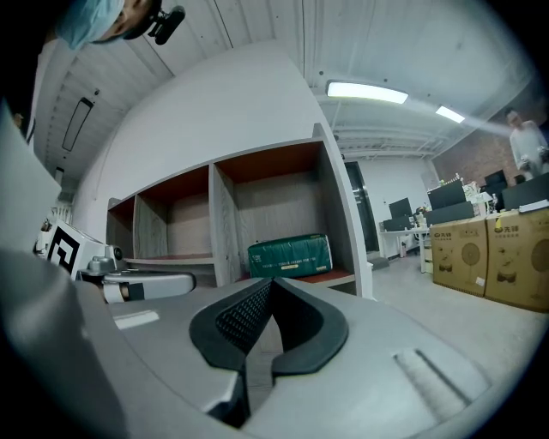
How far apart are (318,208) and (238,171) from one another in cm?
23.9

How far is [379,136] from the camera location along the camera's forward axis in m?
2.10

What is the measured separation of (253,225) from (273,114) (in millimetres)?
428

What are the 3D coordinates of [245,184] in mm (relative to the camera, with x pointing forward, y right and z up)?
(393, -93, 95)

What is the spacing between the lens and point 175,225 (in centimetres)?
40.4

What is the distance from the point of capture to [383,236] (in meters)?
2.59

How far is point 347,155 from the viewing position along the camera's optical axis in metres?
2.74

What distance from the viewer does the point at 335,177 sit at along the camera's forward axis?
0.743ft

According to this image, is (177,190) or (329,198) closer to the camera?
(329,198)

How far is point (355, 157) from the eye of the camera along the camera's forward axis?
2.92 m

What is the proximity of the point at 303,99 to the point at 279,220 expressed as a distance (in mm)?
518

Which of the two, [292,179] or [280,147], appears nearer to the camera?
[280,147]

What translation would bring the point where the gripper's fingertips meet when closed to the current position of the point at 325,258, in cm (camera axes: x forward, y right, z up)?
(12.8, 10.4, -3.2)

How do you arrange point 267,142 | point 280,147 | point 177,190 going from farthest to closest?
point 267,142
point 177,190
point 280,147

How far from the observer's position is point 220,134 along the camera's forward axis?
43.8 centimetres

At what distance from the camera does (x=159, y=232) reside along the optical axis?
374mm

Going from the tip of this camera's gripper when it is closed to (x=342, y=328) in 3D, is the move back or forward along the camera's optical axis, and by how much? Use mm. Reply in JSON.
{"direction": "back", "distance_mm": 65}

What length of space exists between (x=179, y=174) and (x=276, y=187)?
0.27m

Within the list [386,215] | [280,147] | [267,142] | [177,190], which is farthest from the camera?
[386,215]

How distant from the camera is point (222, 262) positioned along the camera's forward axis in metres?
0.24

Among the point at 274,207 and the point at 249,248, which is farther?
the point at 274,207

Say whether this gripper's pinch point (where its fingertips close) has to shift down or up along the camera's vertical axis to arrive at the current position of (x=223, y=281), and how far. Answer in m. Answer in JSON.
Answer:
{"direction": "down", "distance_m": 0.077}

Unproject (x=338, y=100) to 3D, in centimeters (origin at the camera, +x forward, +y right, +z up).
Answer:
(143.7, 93.4, 169.9)

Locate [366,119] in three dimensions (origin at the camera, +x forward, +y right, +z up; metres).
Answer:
(1.800, 1.711, 1.792)

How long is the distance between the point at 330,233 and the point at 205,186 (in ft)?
1.26

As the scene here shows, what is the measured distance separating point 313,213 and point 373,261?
10.123 ft

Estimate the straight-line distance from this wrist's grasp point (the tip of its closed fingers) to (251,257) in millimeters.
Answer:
151
